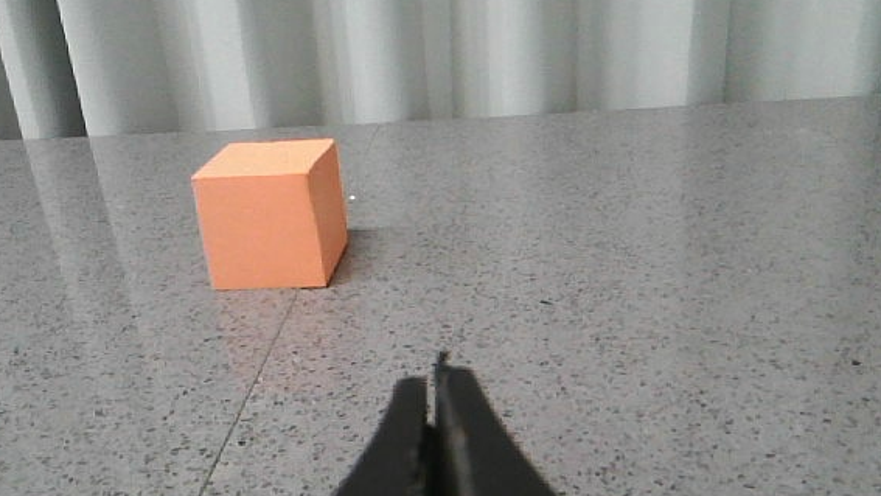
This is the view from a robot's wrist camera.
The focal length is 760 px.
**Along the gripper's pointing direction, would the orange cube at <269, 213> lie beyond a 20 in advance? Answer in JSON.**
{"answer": false}

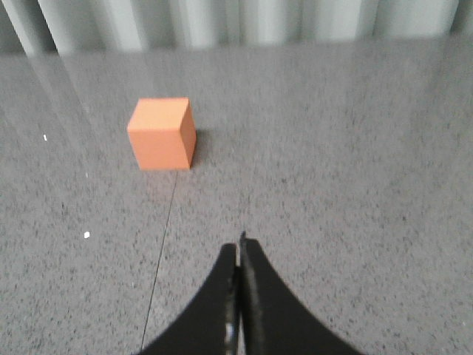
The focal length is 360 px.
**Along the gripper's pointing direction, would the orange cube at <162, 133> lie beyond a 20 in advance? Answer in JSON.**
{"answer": false}

